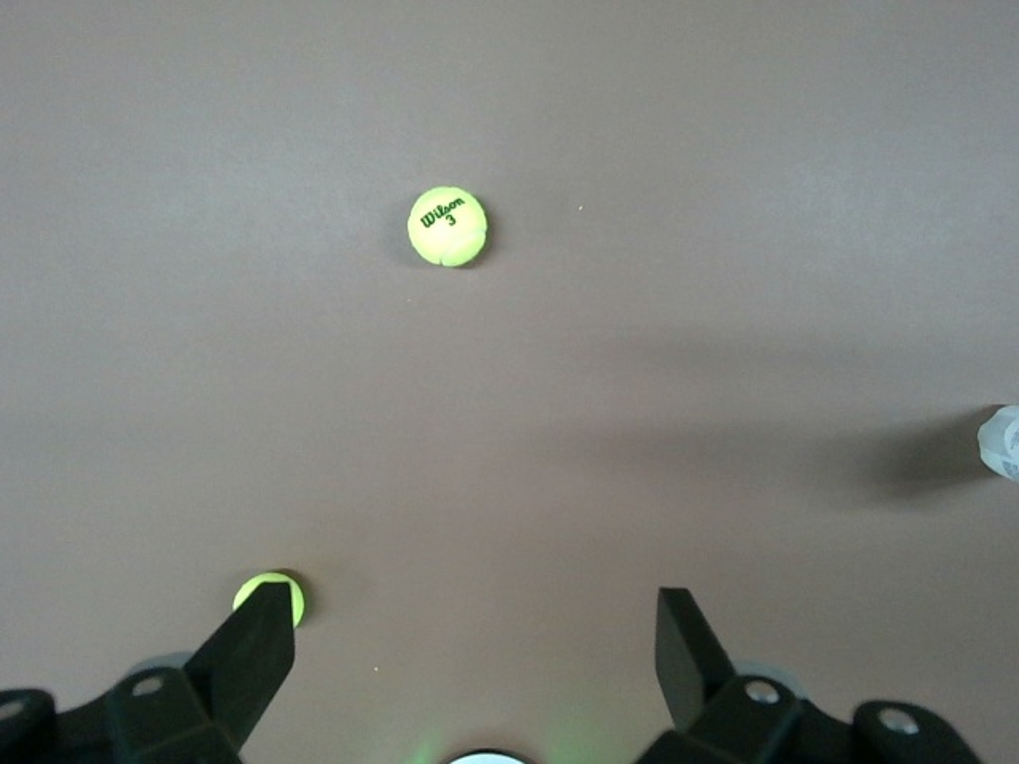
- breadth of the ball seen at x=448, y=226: 6.7 centimeters
